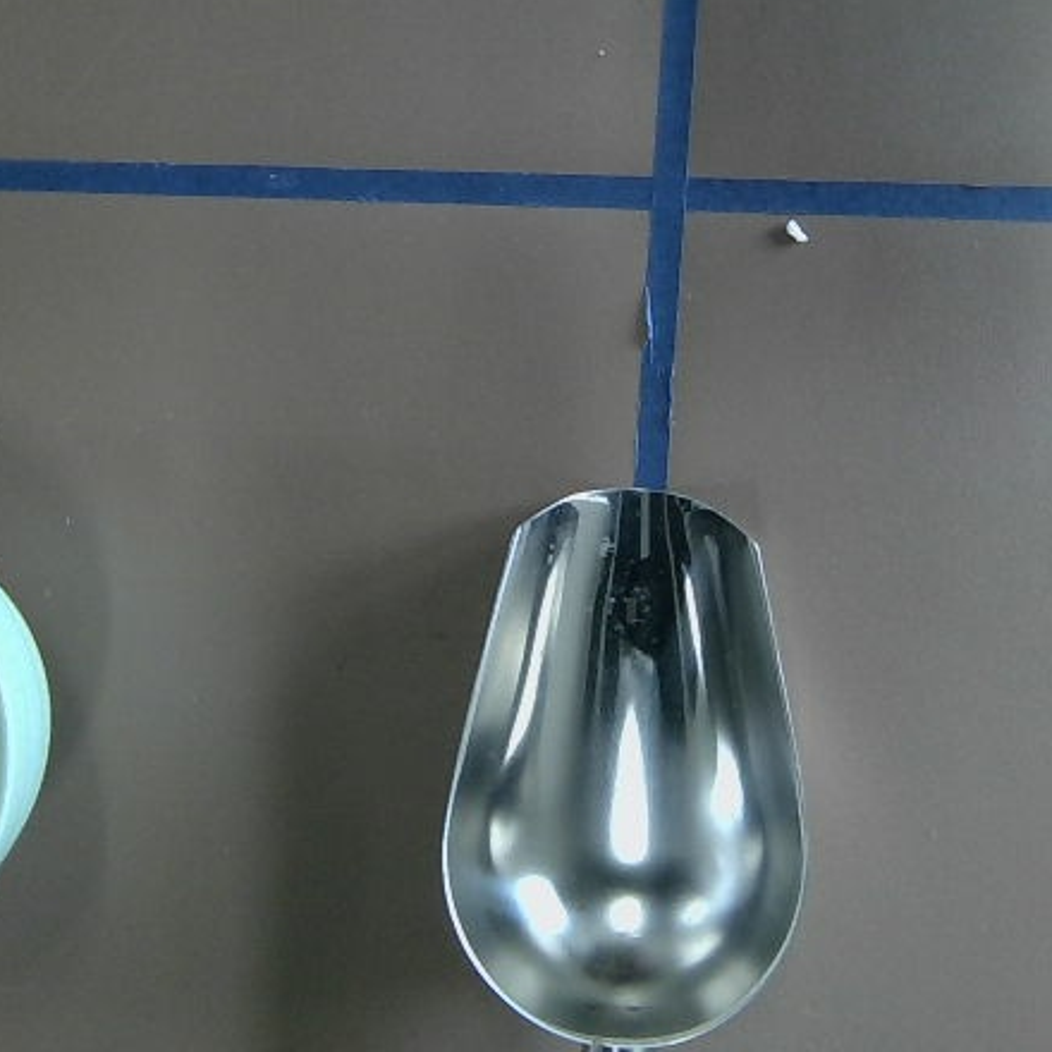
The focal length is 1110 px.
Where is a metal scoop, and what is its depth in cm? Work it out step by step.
Location: (622, 859)
Edges: (455, 776), (794, 760)
Apparent size = √((794 − 455)² + (776 − 760)²) = 339 px
Physical size ≈ 9.4 cm
Depth = focal length × physical size ÷ apparent size = 1110 × 9.4 ÷ 339 = 30.8 cm
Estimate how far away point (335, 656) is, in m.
0.347
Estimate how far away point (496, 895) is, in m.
0.305
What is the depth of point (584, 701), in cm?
31.2
